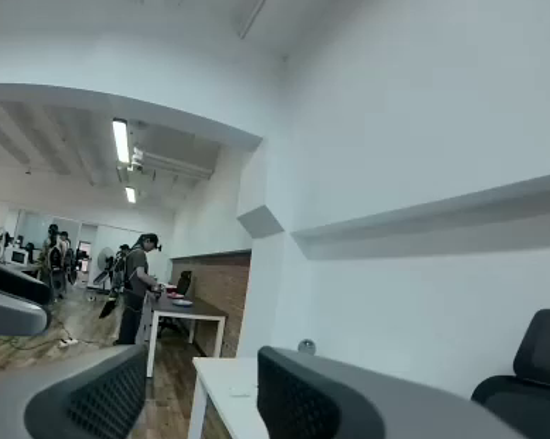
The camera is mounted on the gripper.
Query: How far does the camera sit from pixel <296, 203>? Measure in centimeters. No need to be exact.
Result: I'd say 130 cm.
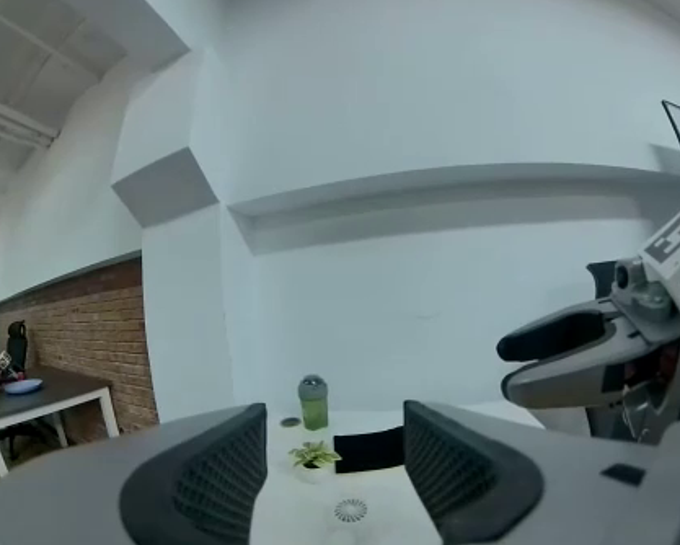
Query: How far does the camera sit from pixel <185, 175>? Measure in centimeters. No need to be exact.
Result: I'd say 67 cm.
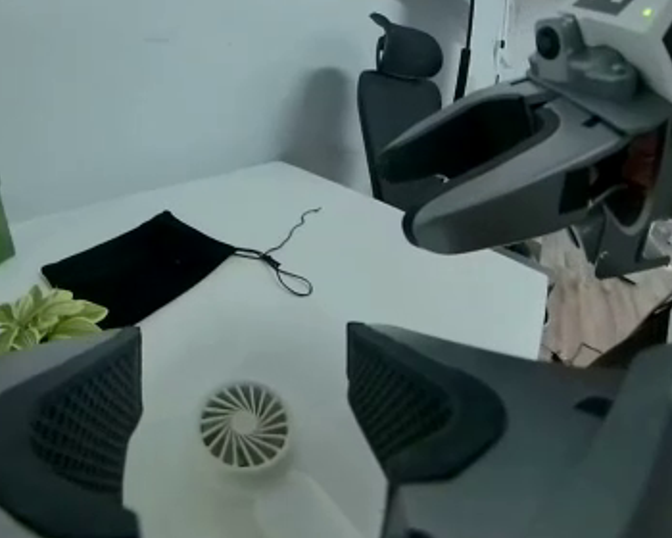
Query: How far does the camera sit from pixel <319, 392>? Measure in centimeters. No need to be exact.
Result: I'd say 24 cm.
